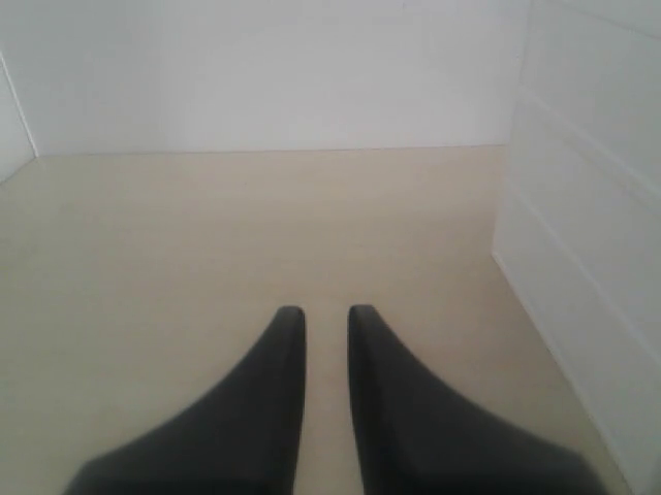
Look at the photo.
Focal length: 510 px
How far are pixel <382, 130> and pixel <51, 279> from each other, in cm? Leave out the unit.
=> 33.5
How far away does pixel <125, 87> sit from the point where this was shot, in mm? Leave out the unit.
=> 516
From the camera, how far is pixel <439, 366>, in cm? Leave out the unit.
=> 27.1
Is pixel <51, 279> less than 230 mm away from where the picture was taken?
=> no
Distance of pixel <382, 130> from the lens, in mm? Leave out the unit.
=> 533
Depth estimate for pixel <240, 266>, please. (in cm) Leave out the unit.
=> 36.0
